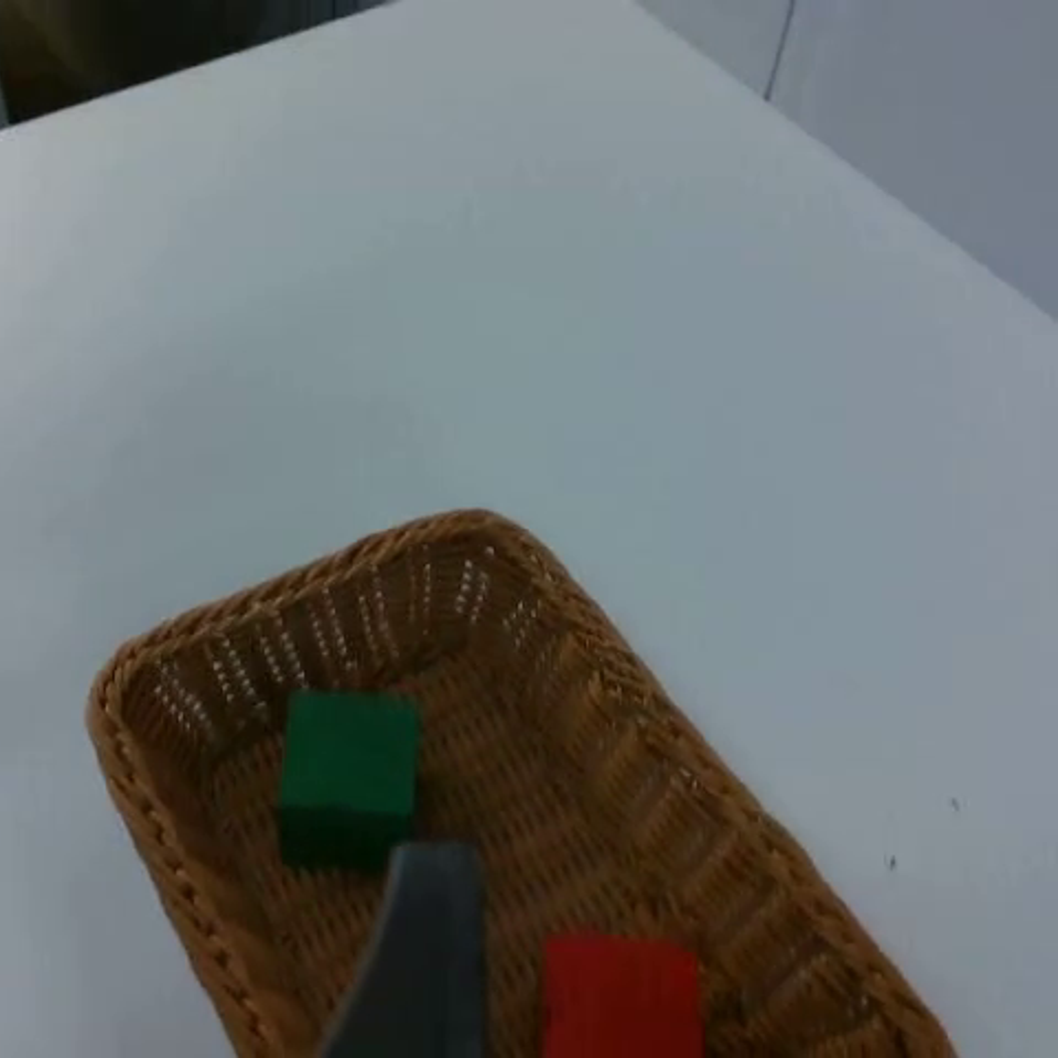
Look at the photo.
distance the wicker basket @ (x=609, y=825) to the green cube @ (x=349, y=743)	11.1 cm.
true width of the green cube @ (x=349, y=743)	4.7 cm.
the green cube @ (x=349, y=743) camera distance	49.0 cm.
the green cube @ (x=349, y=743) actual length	6.6 cm.
